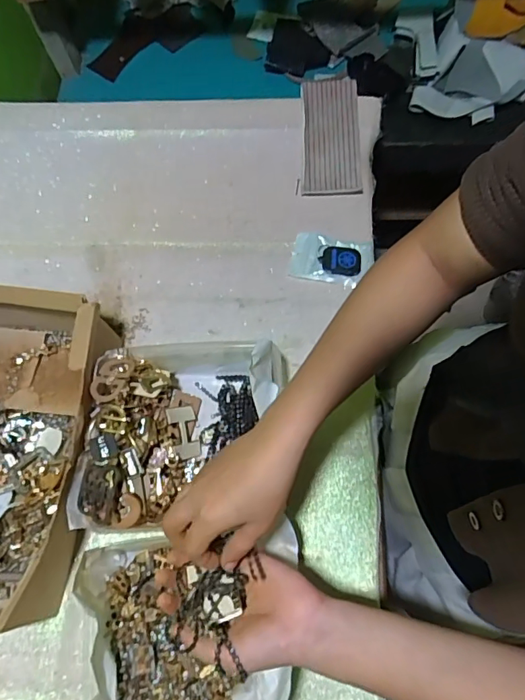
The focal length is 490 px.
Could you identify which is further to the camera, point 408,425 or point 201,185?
point 201,185

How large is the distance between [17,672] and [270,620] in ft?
1.008

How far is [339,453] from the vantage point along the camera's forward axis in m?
0.559

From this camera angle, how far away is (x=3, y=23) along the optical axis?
822mm

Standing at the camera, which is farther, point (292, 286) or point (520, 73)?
point (520, 73)

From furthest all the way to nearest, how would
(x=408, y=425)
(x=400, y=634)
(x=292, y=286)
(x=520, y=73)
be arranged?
1. (x=520, y=73)
2. (x=292, y=286)
3. (x=408, y=425)
4. (x=400, y=634)

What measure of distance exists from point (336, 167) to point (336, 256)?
135mm

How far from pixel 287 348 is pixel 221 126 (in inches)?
13.50

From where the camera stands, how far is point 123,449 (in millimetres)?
500

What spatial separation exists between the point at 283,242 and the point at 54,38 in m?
0.608

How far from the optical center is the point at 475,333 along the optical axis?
50.4 cm

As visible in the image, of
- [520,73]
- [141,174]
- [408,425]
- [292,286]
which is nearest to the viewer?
[408,425]

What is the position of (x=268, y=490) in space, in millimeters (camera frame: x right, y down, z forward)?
(4, 101, 356)

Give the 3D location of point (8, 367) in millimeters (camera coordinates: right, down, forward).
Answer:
(-307, 22, 596)

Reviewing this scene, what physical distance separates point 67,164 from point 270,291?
1.152 ft

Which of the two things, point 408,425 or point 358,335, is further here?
point 408,425

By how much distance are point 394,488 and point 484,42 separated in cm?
73.3

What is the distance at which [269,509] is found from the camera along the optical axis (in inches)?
14.24

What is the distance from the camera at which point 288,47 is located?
2.848 feet

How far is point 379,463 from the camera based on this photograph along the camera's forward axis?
549mm

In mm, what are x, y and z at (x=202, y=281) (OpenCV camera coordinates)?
(-78, -89, 640)

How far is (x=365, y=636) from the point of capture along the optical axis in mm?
354

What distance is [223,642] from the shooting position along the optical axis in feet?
1.196
